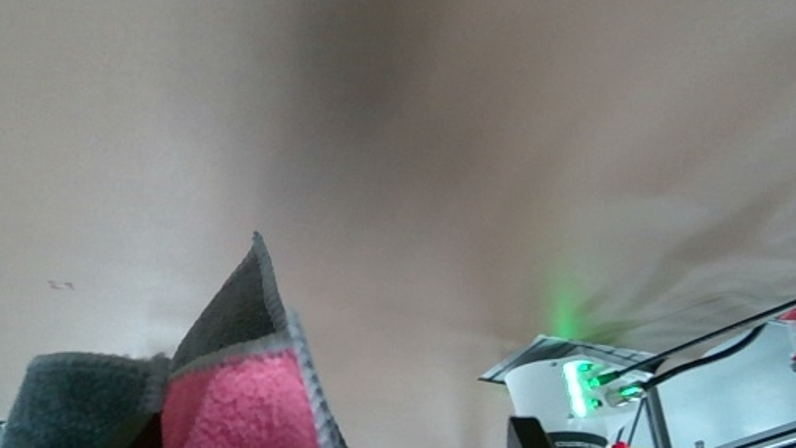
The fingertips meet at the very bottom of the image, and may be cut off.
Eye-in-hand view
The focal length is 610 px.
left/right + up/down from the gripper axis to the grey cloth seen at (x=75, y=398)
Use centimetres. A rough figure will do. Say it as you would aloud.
Left: eight centimetres / up: zero centimetres.

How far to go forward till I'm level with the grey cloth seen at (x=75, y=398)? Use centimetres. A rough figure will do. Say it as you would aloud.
One centimetre.

